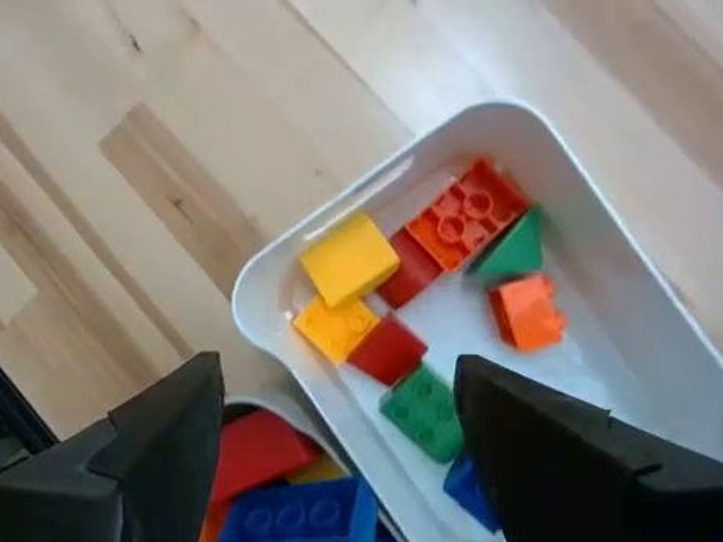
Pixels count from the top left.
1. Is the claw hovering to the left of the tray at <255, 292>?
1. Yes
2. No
2
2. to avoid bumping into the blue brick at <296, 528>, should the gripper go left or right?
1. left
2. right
2
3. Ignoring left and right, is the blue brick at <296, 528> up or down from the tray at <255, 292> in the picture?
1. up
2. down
2
